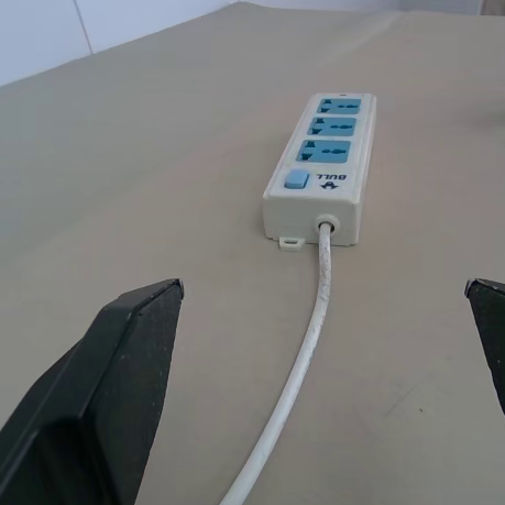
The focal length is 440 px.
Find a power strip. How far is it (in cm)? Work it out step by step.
Pixel: (319, 178)
Edge pixels: (278, 164), (367, 177)
Apparent span = √((367 − 278)² + (177 − 164)²) = 90 px
Actual span ≈ 5.5 cm
Distance = focal length × actual span / apparent span = 440 × 5.5 / 90 = 26.9 cm
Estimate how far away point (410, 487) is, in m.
0.150
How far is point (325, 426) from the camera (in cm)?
16.9
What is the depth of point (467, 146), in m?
0.338
